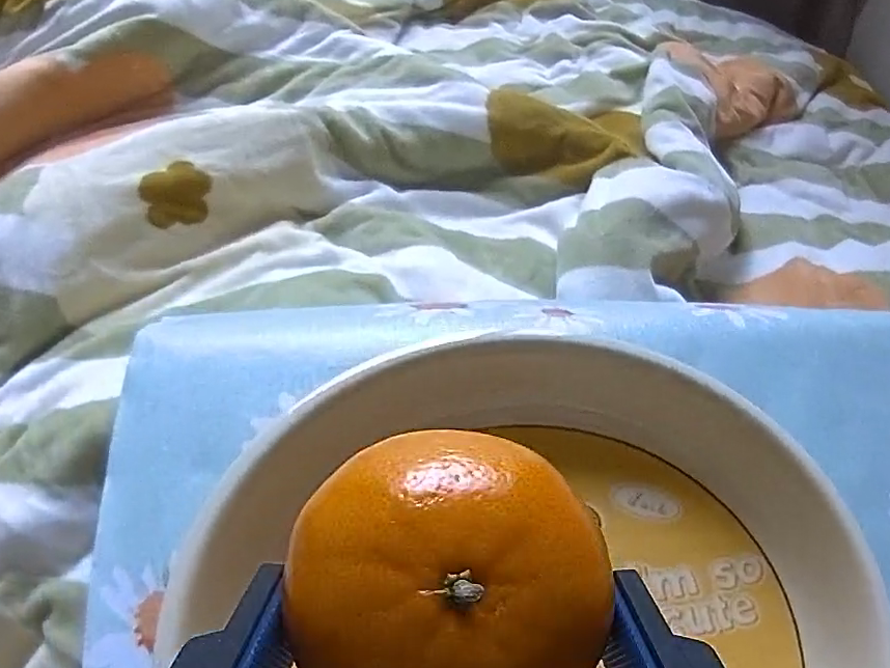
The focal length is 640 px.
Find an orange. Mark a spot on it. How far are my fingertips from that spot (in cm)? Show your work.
Where the fingertips would meet: pixel (450, 582), depth ≈ 13.1 cm
Orange: pixel (446, 575), depth ≈ 8.9 cm
Forward = object depth - fingertip depth = 8.9 - 13.1 = -4.2 cm
Right of the fingertips ≈ 0.0 cm
Down from the fingertips ≈ -1.2 cm
Total distance = √(forward² + right² + down²) = √((-4.2)² + 0.0² + (-1.2)²) = 4.4 cm
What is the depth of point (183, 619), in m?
0.139
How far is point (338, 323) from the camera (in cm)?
24.7
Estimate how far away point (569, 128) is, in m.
0.578
